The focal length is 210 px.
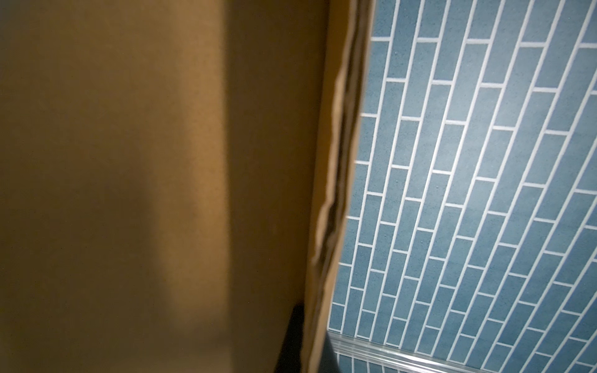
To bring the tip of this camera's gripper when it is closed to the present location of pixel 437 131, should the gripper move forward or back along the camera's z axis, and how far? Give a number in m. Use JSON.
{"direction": "forward", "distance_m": 0.324}

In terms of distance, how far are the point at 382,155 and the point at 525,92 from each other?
253 millimetres

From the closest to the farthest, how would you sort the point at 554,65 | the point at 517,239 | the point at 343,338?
the point at 554,65 → the point at 517,239 → the point at 343,338

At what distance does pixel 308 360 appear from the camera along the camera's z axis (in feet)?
0.211

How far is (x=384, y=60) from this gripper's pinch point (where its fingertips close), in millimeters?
453

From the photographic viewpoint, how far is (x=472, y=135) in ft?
1.337

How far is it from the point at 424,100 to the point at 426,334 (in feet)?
1.811

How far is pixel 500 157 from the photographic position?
1.339 feet

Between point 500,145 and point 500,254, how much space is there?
226 millimetres

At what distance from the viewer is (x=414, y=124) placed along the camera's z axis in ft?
1.389

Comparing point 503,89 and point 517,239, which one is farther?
point 517,239

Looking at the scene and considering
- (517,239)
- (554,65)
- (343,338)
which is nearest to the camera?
(554,65)

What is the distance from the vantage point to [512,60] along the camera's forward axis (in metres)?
0.364

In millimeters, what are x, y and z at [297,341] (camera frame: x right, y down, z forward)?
(-2, 47, 72)

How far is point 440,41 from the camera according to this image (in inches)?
14.87

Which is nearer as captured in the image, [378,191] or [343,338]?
[378,191]

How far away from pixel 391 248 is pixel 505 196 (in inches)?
9.61

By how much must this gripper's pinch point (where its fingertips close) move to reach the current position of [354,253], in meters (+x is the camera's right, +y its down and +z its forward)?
(0.132, 0.089, 0.442)

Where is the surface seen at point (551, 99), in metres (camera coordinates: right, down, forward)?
(0.431, -0.158, 0.367)

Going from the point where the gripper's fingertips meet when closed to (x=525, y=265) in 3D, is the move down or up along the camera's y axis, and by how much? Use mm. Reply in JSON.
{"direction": "down", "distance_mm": 92}

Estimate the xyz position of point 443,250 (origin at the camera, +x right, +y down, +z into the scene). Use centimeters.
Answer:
(32.3, 11.9, 48.6)

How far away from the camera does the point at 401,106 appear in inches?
16.49

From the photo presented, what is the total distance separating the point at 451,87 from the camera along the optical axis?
1.289 feet

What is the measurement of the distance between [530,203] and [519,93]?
0.203 meters

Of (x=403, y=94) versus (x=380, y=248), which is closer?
(x=403, y=94)

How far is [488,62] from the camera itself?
14.61 inches

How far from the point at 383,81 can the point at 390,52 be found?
0.047 meters
